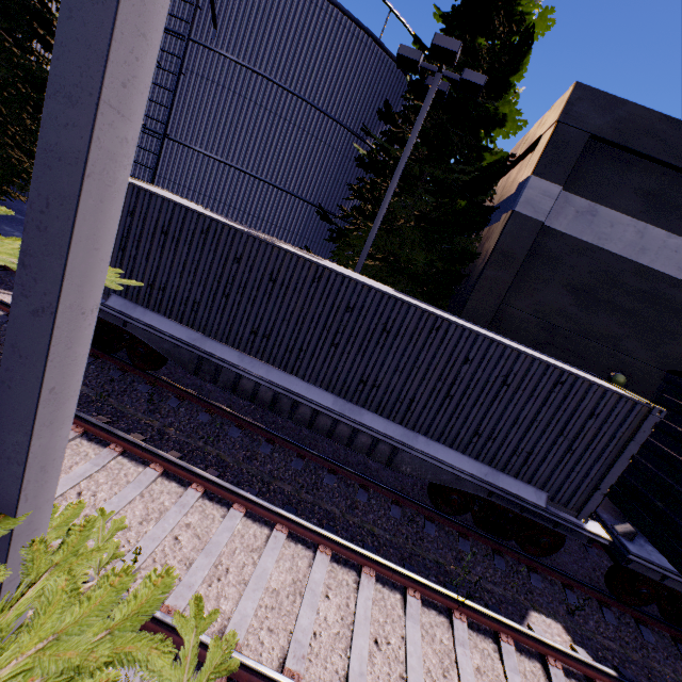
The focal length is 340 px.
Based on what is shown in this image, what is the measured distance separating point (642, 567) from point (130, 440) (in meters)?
9.81

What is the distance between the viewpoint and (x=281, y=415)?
739cm

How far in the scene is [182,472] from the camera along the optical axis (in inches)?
226

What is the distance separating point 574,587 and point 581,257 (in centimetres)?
852

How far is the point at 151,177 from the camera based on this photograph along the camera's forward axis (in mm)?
11938

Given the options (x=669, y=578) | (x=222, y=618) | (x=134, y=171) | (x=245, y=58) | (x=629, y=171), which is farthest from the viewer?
(x=134, y=171)

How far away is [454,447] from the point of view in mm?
6973

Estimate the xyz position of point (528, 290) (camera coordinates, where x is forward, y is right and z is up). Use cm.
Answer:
(1054, 578, 156)

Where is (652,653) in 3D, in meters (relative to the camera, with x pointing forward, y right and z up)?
(6.46, 5.91, -5.93)

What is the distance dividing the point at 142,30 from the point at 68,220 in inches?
24.0

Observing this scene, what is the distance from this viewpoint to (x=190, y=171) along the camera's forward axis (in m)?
12.3

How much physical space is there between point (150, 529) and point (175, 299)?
4485 millimetres

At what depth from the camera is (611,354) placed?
415 inches

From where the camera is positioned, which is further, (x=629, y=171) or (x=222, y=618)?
(x=629, y=171)

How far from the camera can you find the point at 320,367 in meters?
7.15

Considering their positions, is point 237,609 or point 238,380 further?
point 238,380

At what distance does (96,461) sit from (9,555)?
4.79 metres

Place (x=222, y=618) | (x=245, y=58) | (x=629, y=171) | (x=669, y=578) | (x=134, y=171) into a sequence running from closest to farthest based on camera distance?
(x=222, y=618), (x=669, y=578), (x=629, y=171), (x=245, y=58), (x=134, y=171)

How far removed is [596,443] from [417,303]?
433 cm

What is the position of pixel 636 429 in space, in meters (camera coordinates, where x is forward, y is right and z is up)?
(6.34, 5.49, -1.65)

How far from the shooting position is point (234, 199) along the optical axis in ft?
42.0

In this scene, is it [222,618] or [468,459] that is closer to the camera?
[222,618]

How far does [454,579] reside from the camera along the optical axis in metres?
6.26
